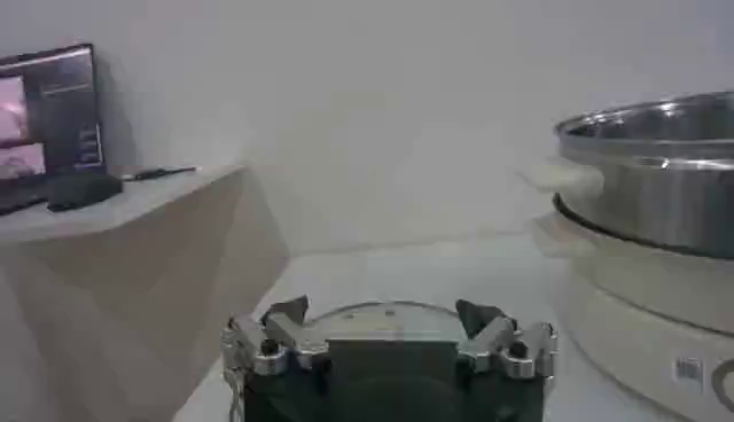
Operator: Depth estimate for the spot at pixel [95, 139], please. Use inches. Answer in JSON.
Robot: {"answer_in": 27.5}
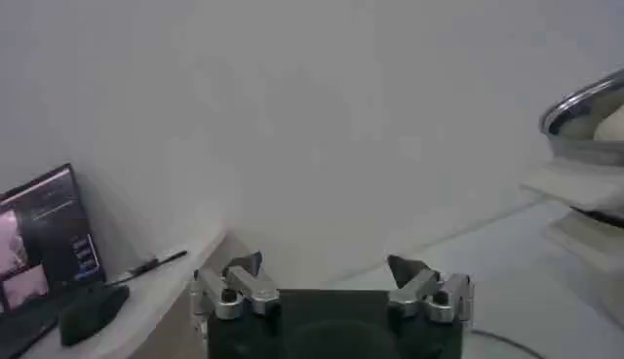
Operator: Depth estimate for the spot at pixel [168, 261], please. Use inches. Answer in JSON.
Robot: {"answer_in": 22.6}
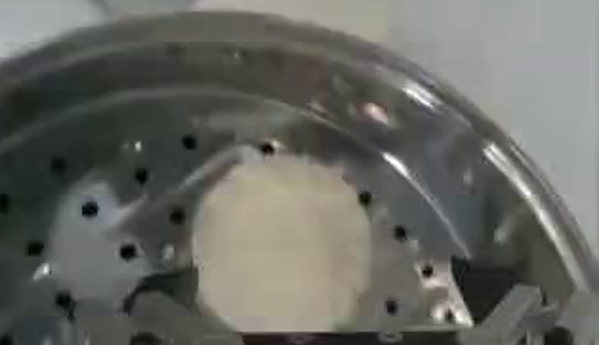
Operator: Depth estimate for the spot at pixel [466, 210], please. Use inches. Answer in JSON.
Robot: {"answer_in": 10.9}
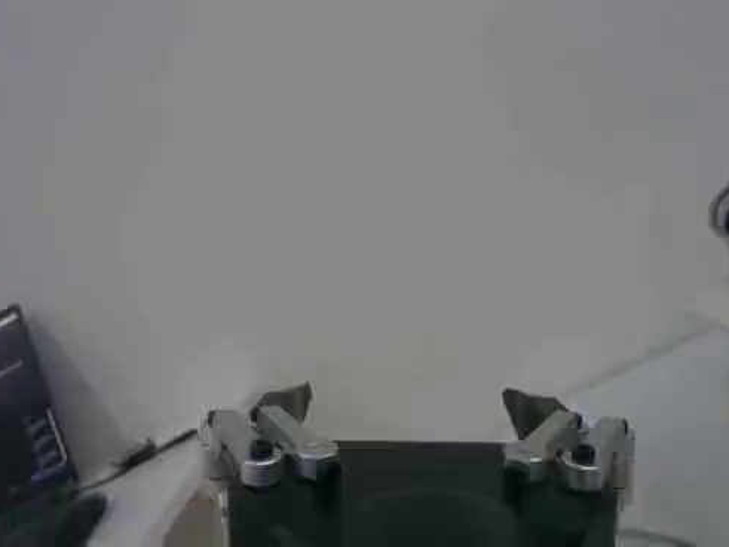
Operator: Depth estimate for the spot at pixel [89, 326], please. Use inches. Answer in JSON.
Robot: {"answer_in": 27.3}
